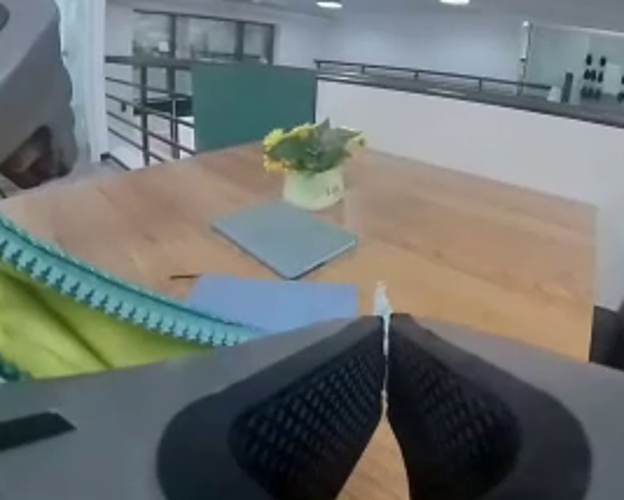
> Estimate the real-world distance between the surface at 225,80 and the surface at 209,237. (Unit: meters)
Around 1.04 m.
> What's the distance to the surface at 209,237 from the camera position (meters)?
Around 0.61 m.
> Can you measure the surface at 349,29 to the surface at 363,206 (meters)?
Around 5.56 m.
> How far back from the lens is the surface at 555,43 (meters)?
Around 4.15 m.
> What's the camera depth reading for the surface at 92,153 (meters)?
Around 3.04 m.
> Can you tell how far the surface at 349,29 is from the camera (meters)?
Around 5.02 m.
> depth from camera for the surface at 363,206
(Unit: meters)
Around 0.72 m.
